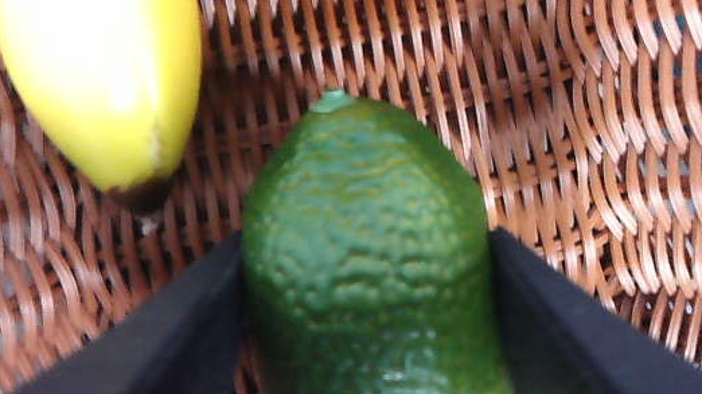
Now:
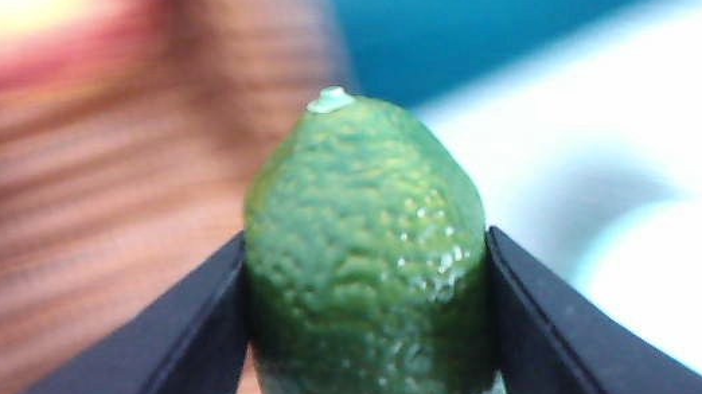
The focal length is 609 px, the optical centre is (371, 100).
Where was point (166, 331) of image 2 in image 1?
on the gripper
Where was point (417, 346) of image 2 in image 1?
moved
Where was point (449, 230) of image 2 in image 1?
moved
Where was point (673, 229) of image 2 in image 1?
out of view
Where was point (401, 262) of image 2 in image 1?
moved
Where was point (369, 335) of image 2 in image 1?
moved
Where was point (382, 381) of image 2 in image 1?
moved
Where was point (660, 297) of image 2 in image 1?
out of view
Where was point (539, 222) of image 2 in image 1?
out of view
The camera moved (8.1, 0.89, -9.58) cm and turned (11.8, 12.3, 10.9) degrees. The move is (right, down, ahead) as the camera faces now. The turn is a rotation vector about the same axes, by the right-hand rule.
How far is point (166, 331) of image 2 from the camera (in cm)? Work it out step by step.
Match in image 1: it moves with the camera, so can't triangulate
Depth by eye ~ 8.4 cm
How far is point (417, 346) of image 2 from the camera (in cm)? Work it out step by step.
Match in image 1: it moved, so can't triangulate
Depth by eye ~ 9.5 cm
